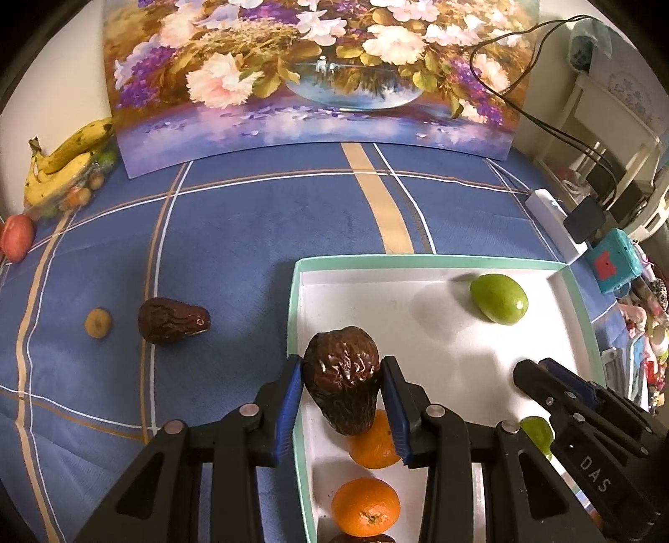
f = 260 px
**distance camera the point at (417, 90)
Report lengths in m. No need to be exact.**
The distance from the camera to the point at (417, 90) is 0.24 metres.

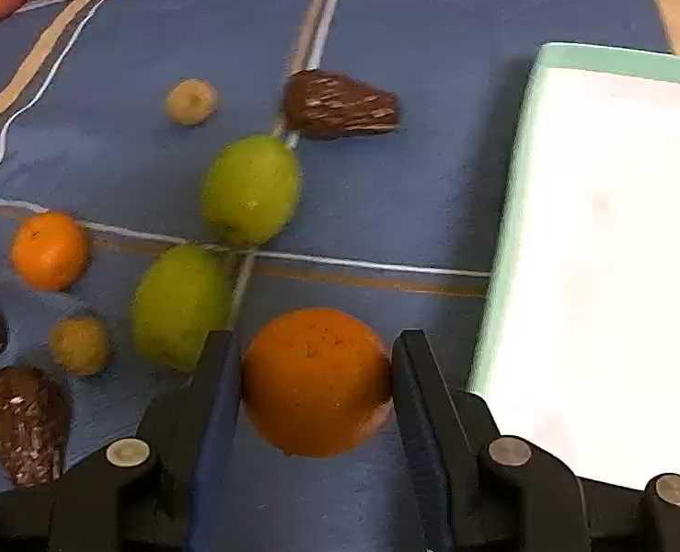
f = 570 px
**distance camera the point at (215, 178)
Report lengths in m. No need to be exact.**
The distance from the camera to the point at (215, 178) is 0.22 metres.

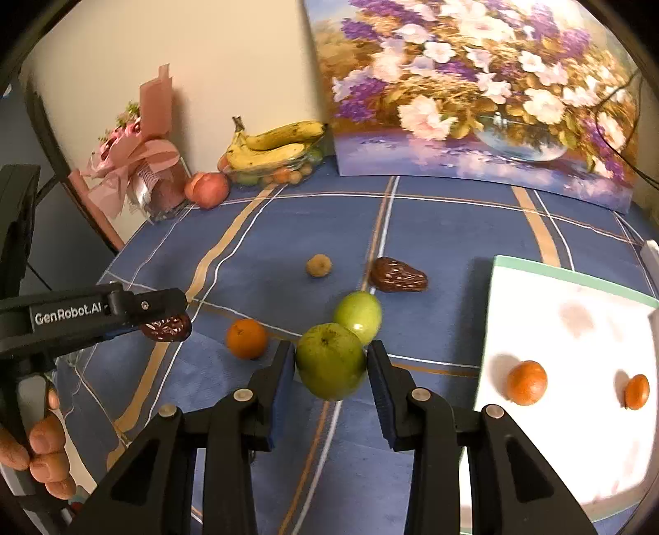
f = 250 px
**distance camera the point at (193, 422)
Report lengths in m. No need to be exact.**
The distance from the camera to the point at (193, 422) is 0.06 metres.

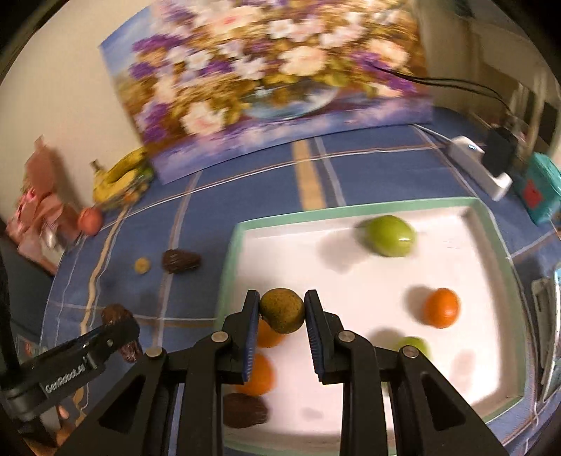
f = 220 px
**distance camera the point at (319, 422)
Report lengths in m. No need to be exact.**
The distance from the camera to the point at (319, 422) is 0.13 metres.

